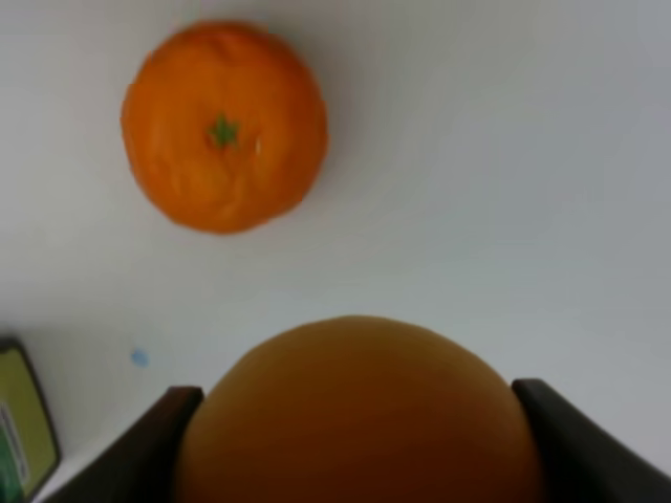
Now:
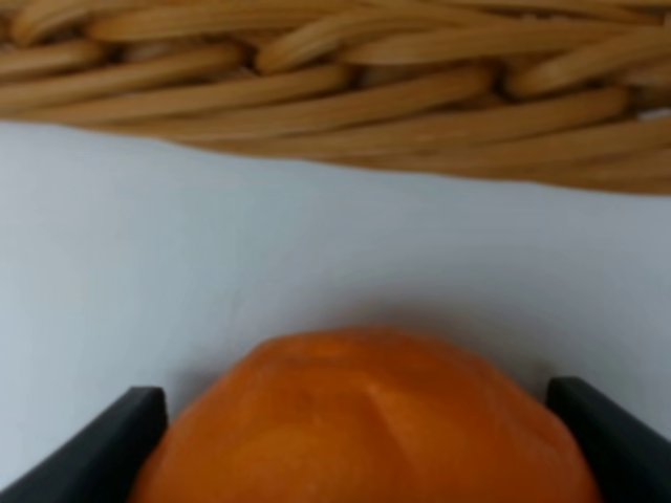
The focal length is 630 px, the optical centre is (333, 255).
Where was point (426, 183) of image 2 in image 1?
out of view
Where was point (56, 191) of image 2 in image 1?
out of view
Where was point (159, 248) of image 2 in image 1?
[137, 29]
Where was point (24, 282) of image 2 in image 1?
[68, 47]
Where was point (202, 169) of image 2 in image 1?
out of view
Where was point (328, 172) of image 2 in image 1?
out of view
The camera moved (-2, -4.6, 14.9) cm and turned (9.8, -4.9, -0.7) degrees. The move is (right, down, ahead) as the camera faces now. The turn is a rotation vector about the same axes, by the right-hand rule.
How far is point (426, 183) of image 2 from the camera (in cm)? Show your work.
Same point in image 1: out of view, so can't triangulate
Depth ≈ 13.1 cm
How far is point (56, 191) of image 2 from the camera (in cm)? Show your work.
Same point in image 1: out of view, so can't triangulate
Depth ≈ 13.4 cm
